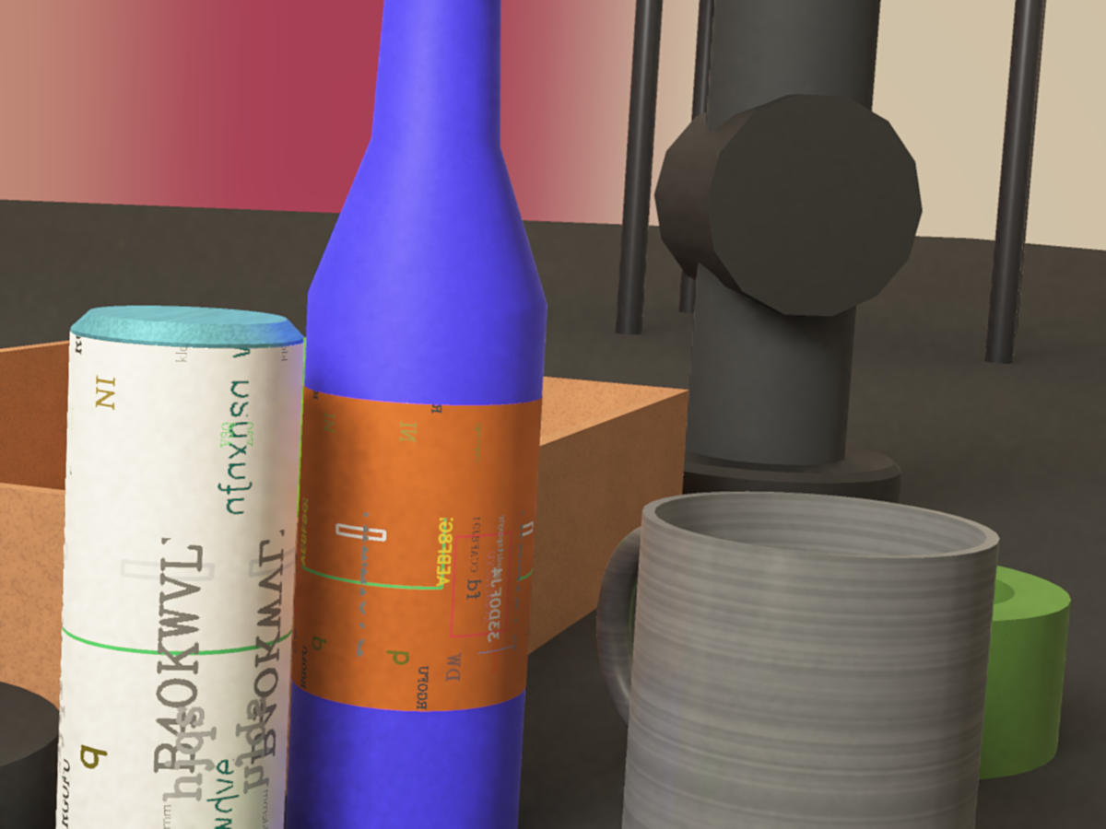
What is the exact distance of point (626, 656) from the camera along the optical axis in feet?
1.839

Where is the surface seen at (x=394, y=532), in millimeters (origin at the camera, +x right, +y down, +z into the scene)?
(-38, 28, 481)

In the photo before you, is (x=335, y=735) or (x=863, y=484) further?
(x=863, y=484)

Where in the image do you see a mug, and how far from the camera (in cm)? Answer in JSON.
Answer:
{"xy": [799, 662], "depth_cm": 46.1}

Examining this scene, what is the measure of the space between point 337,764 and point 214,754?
4.7 cm

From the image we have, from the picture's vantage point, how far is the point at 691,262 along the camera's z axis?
39.85 inches

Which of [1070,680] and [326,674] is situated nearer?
[326,674]

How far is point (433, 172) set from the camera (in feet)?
1.580

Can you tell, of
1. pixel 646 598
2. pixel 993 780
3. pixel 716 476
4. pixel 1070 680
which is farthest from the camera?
pixel 716 476

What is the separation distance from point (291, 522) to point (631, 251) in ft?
5.361

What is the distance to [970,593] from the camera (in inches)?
18.62

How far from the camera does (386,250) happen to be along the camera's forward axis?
1.571 ft

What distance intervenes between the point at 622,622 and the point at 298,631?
0.333ft

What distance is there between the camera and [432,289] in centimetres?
47.5

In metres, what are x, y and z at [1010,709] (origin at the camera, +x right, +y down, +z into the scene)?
(0.136, 0.088, 0.596)

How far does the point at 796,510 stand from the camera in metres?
0.542

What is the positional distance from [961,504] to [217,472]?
727 mm

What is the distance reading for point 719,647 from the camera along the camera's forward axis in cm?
46.9
